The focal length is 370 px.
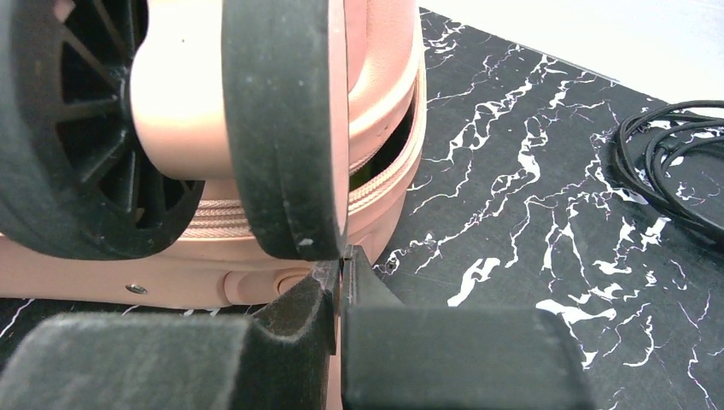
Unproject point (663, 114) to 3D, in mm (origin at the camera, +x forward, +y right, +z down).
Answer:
(342, 281, -88)

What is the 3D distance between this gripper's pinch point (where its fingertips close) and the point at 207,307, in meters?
0.103

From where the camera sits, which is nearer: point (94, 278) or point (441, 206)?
point (94, 278)

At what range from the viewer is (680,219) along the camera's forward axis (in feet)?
0.847

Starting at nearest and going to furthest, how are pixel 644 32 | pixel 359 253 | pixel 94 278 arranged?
pixel 359 253 < pixel 94 278 < pixel 644 32

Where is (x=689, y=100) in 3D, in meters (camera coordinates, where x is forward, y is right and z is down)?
(0.367, 0.328, -0.109)

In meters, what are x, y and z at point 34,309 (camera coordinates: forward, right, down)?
(0.231, -0.207, 0.063)

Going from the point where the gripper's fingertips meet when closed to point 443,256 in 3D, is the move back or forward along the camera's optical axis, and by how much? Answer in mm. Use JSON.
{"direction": "forward", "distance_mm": 105}

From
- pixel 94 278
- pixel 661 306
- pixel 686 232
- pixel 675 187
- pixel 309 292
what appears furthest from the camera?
pixel 675 187

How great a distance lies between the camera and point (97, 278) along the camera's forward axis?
17.8 cm

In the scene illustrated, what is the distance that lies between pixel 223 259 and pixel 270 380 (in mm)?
104

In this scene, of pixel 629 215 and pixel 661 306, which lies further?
pixel 629 215

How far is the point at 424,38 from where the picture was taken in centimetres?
44.7

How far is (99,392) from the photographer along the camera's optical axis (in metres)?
0.029

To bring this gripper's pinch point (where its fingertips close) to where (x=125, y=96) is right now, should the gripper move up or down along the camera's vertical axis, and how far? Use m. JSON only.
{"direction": "up", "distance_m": 0.036}

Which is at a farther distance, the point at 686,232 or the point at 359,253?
the point at 686,232

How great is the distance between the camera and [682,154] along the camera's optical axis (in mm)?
316

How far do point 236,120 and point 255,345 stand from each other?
0.031 meters

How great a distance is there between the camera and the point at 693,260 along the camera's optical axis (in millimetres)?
251

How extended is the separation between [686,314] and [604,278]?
48mm

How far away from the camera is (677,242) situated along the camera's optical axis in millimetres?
260

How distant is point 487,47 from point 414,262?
0.311 meters

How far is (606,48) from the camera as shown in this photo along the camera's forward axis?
0.406 metres

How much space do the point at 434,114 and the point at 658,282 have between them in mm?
219

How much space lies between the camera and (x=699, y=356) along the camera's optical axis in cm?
21.1

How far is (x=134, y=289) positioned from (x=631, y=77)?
0.487 m

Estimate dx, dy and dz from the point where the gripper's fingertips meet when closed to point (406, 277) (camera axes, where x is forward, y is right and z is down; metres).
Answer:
(0.095, 0.037, 0.027)
